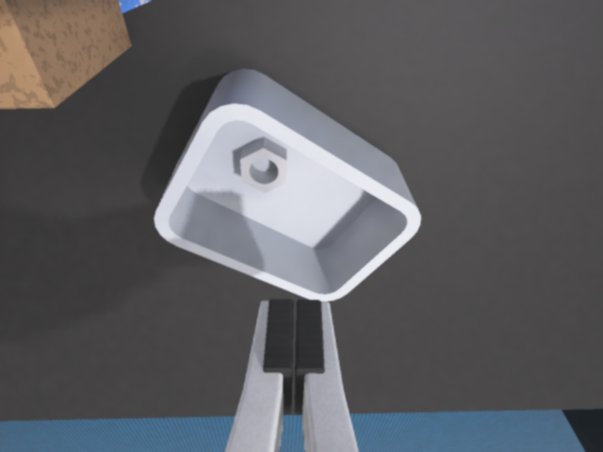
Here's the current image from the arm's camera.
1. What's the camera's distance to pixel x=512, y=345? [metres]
About 0.275 m.
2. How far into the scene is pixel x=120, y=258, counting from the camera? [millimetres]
About 200 mm.
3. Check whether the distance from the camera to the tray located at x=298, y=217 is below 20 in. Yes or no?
Yes.
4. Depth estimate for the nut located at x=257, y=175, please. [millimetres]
About 158 mm.
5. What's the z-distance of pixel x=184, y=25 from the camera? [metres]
About 0.127 m.
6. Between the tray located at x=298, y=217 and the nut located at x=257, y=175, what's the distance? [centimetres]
About 3.4 cm.
